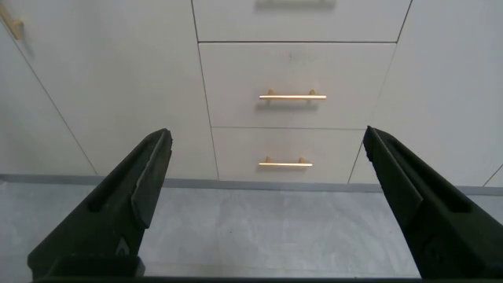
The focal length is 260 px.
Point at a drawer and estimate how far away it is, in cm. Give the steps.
Location: (338, 69)
Edges: (205, 86), (380, 86)
Size in pixels = 380 − 205 = 175 px
Physical size ≈ 40.9 cm
Depth = focal length × physical size / size in pixels = 260 × 40.9 / 175 = 60.8 cm
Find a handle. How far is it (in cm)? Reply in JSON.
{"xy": [14, 23], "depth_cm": 51.1}
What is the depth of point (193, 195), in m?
0.872
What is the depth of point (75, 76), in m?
0.592
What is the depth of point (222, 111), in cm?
65.0
